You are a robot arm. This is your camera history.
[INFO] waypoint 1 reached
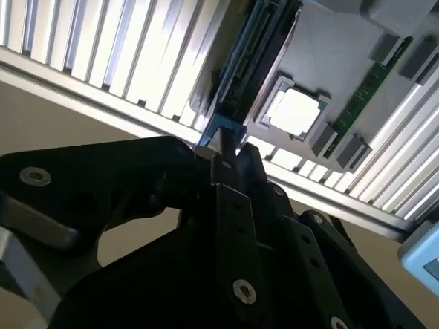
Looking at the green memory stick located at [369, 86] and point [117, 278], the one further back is the green memory stick located at [369, 86].
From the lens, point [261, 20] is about 14.3 centimetres away.
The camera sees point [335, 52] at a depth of 28.5 centimetres.
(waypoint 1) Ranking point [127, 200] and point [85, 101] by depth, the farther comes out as point [85, 101].
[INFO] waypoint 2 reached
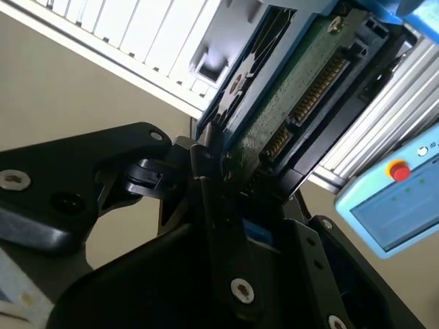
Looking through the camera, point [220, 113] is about 15.8 centimetres away.
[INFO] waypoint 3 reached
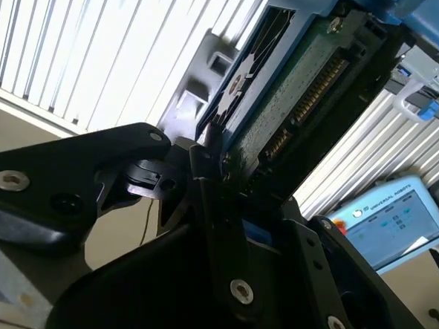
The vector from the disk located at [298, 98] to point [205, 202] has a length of 4.5 centimetres.
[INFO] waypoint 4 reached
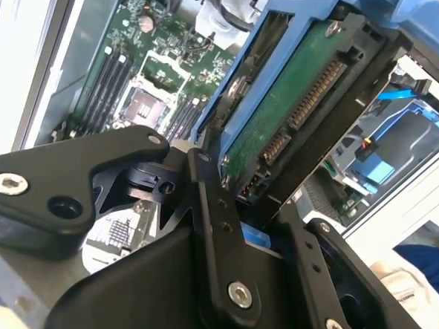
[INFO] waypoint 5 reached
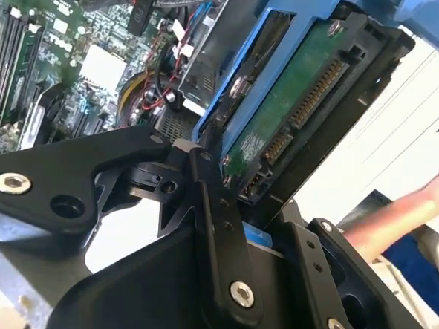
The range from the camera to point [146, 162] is 9.7 centimetres.
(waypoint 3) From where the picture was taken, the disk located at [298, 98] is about 9.5 centimetres away.
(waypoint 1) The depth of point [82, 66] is 30.1 centimetres.
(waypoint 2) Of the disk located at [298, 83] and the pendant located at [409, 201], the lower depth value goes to the disk.
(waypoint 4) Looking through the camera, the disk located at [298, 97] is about 9.4 centimetres away.
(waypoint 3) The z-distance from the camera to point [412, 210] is 55.7 centimetres.
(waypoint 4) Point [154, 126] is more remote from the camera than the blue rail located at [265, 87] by 35.7 centimetres.
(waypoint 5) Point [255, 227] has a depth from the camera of 11.0 centimetres.
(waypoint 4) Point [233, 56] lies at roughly 42.0 centimetres from the camera.
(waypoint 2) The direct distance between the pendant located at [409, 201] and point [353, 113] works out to 55.3 centimetres.
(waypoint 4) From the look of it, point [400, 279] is 89.7 centimetres from the camera.
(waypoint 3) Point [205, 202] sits 8.5 centimetres from the camera.
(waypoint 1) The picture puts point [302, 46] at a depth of 28.2 centimetres.
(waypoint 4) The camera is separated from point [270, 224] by 11.1 centimetres.
